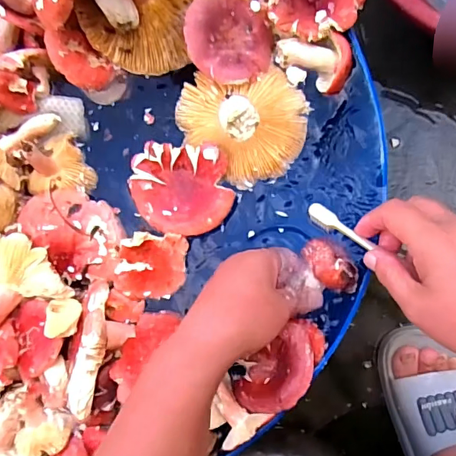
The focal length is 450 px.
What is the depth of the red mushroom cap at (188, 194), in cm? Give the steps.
Edges: (129, 191), (234, 191)
Actual span ≈ 9.0 cm
Span in the image = 234 - 129 = 105 px
Depth = focal length · actual span / span in the image = 450 · 9.0 / 105 = 38.6 cm
